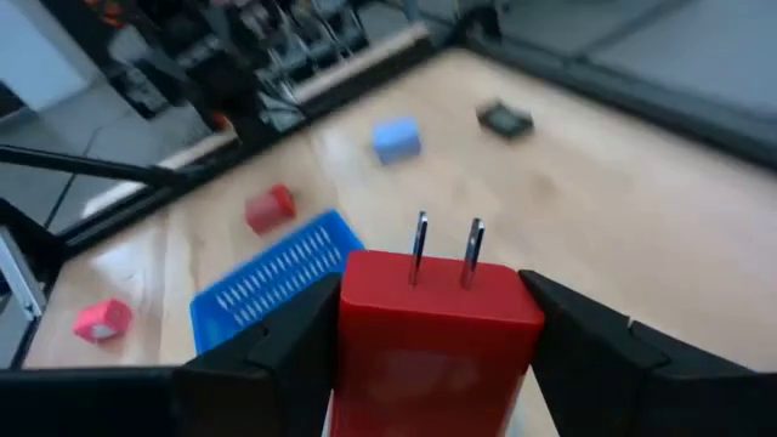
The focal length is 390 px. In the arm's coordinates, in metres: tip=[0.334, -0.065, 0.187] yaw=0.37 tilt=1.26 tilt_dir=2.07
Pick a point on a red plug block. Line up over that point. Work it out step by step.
Red plug block: pixel (438, 327)
Going straight down, the gripper lands at: (427, 287)
Error right in the picture ≈ 0.005 m
Error up in the picture ≈ -0.022 m
Picture right, in the arm's axes = (cos(yaw), sin(yaw)) = (cos(0.37), sin(0.37)) = (0.932, 0.362)
Picture up, in the arm's axes = (-sin(yaw), cos(yaw)) = (-0.362, 0.932)
Move = error right × picture right + error up × picture up = 0.005 × (0.932, 0.362) + (-0.022) × (-0.362, 0.932) = (0.013, -0.019) m
Target = tip + move = (0.334, -0.065) + (0.013, -0.019) = (0.347, -0.084) m
Length of the move = √(0.013² + (-0.019)²) = 0.023 m
Lined up to begin with (within 0.02 m)? 0.023 ≥ 0.02, so no
